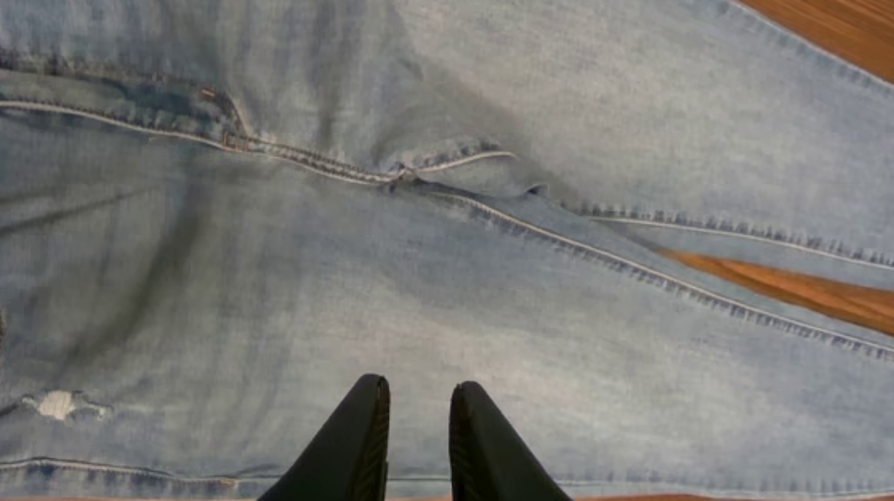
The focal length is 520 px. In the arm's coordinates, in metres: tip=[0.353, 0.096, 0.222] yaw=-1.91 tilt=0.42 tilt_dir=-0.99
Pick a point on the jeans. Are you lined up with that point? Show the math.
Jeans: pixel (316, 157)
Spot straight below the gripper: (322, 226)
Offset right in the image ≈ -0.003 m
Offset up in the image ≈ 0.041 m
Image right, in the arm's axes = (cos(yaw), sin(yaw)) = (cos(-1.91), sin(-1.91)) = (-0.333, -0.943)
Image up, in the arm's axes = (-sin(yaw), cos(yaw)) = (0.943, -0.333)
Move = offset right * image right + offset up * image up = -0.003 * (-0.333, -0.943) + 0.041 * (0.943, -0.333) = (0.040, -0.011) m
Target = tip + move = (0.353, 0.096) + (0.040, -0.011) = (0.393, 0.085) m
Length of the move = sqrt(0.040^2 + (-0.011)^2) = 0.041 m
Lined up (within 0.02 m)? 0.041 >= 0.02, so no
